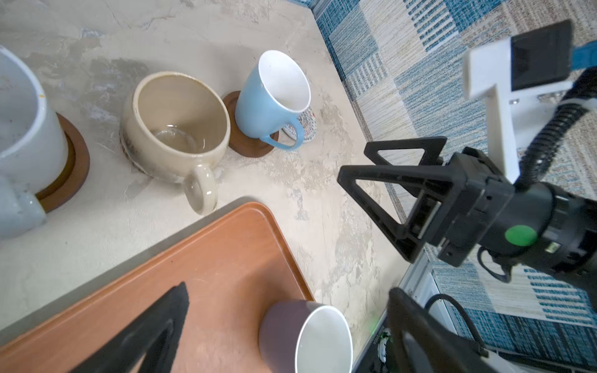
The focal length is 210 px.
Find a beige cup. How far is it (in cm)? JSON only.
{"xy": [175, 126], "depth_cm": 27.3}
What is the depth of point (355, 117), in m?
0.575
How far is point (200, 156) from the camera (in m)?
0.198
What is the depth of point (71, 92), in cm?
22.9
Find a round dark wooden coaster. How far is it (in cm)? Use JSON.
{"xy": [252, 148], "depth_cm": 33.8}
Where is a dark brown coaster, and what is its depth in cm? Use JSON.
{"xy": [59, 192], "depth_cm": 19.6}
